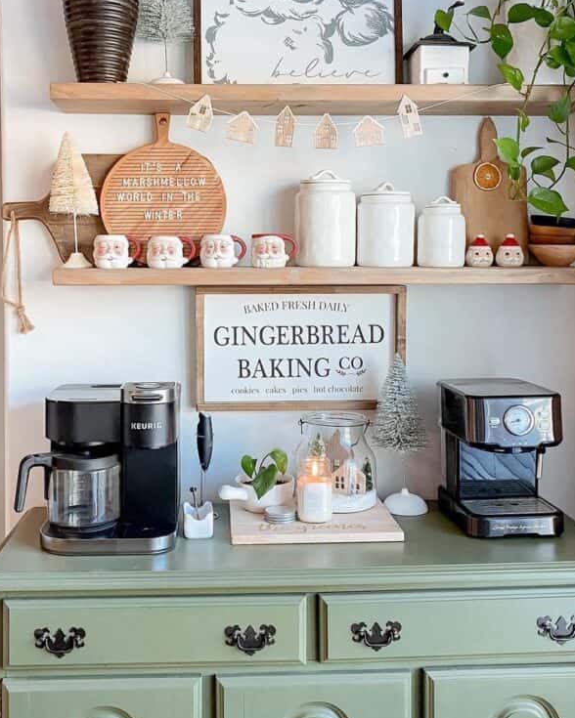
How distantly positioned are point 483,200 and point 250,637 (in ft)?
4.05

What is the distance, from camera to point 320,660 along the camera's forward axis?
1623mm

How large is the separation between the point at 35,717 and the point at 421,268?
1.31m

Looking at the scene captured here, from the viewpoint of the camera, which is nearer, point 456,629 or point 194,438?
point 456,629

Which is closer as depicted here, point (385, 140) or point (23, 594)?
point (23, 594)

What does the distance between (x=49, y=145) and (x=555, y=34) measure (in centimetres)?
128

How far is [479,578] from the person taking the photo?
163 centimetres

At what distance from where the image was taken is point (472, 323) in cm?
212

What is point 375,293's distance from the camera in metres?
2.06

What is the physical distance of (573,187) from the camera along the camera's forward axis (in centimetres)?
209

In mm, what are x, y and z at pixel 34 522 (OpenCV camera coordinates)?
(-618, 398, 1865)

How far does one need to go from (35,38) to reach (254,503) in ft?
4.37

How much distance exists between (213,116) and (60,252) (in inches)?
21.3

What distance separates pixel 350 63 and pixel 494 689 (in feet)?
4.95

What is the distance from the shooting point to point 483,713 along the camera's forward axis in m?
1.65

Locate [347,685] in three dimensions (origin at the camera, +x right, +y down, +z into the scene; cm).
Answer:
(12, 66, 162)

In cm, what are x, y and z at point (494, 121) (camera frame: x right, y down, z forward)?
(56, -64, 205)

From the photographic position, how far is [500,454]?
1.97 m

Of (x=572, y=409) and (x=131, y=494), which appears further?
(x=572, y=409)

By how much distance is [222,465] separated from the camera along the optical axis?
2.08 m

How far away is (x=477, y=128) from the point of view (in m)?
2.05
